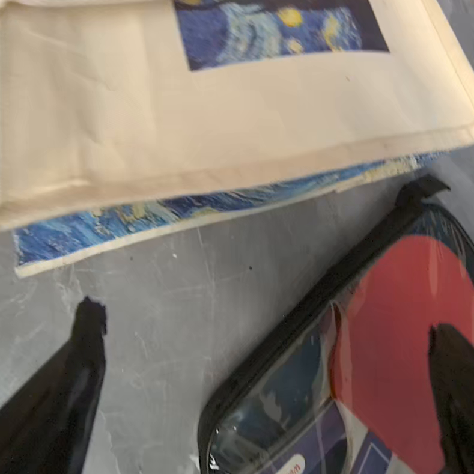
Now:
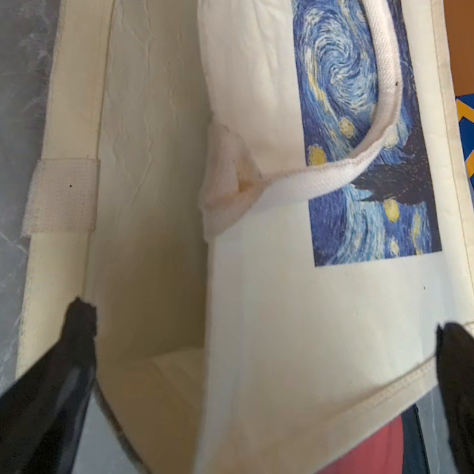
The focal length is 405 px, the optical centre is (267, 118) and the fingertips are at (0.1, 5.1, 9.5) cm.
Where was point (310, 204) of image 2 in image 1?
[180, 24]
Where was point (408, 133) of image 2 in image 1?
out of view
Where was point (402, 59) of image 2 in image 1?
out of view
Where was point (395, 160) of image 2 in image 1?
out of view
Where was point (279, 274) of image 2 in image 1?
[134, 74]
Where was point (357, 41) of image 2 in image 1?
out of view
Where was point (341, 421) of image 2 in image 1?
[213, 177]
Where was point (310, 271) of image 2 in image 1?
[185, 75]
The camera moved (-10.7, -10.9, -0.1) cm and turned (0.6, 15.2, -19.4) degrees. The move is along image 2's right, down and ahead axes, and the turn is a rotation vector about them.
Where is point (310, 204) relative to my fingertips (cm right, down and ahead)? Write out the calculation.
Match in image 1: (180, 24)
Lens distortion: small
With the camera's turn undone = (180, 24) rotated by (-0.6, -15.2, 19.4) degrees = (101, -24)
Disparity in y = -24 - 204 = -228 px
Pixels from centre = -24 - 118 = -142 px
Depth = (focal length · move down - pixels from centre · move ahead) / disparity = (405 · (-10.9) - (-142) · (-0.1)) / (-228) = (-4414.5 - 14.2) / (-228) = -4428.7 / (-228) = 19.4 cm
Right of the camera ≈ 2.1 cm
Down from the camera ≈ 3.8 cm
From the fingertips = (right, down, depth) - fingertips = (2.1, 3.8, 19.4) - (0.1, 5.1, 9.5) = (2.0, -1.3, 9.9) cm
Between the fingers? no
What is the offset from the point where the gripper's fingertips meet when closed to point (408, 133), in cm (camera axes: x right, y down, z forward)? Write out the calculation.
Match in image 1: out of view, so can't triangulate
Depth by eye ≈ 29.6 cm
Right of the camera = (x - centre x) · depth / focal length = (408 - 267) · 29.6 / 405 = 10.3 cm
Down from the camera = (y - centre y) · depth / focal length = (133 - 118) · 29.6 / 405 = 1.1 cm
From the fingertips = (right, down, depth) - fingertips = (10.3, 1.1, 29.6) - (0.1, 5.1, 9.5) = (10.2, -4.0, 20.1) cm
Between the fingers? no
